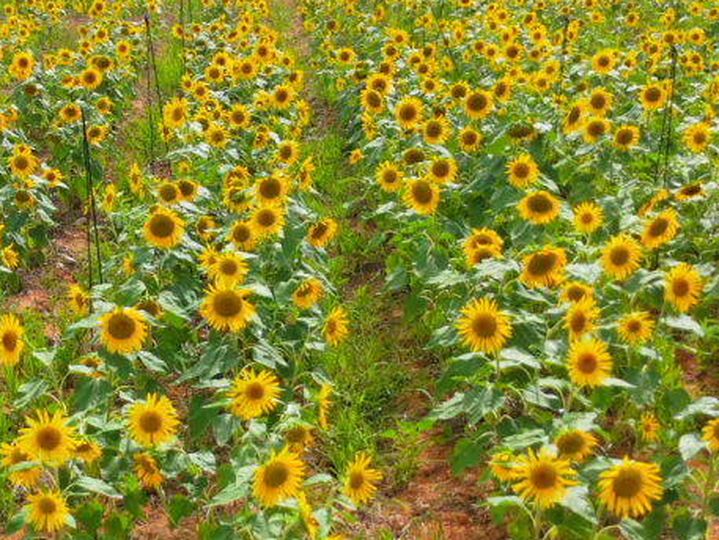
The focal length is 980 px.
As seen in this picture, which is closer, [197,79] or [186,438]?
[186,438]

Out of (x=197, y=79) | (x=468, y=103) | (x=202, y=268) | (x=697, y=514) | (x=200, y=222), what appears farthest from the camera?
(x=197, y=79)

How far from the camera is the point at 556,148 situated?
195 inches

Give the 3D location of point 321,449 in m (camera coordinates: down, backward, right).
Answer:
(0.62, -3.42, -0.14)

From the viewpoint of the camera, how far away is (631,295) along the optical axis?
10.7 feet

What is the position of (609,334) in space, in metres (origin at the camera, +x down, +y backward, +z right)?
(0.20, -3.11, 0.75)

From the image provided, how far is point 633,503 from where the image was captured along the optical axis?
2.37 m

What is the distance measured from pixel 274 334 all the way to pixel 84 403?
2.74ft

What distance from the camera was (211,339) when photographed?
126 inches

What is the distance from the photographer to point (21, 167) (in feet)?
15.0

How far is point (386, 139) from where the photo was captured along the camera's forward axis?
5.11 metres

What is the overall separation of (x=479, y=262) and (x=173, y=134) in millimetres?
2838

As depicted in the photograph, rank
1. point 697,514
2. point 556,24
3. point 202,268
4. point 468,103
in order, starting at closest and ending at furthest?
point 697,514 < point 202,268 < point 468,103 < point 556,24

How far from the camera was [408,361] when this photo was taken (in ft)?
13.5

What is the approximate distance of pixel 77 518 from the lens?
255 centimetres

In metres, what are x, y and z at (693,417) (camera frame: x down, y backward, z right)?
(0.42, -2.92, 0.93)

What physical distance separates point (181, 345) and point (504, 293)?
1.16m

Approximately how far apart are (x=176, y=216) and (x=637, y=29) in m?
7.45

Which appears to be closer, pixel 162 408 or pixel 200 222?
pixel 162 408

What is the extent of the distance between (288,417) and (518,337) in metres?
0.82

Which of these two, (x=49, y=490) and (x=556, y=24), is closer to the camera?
(x=49, y=490)

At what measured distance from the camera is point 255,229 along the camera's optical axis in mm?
3438

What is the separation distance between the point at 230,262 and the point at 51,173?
1.91m
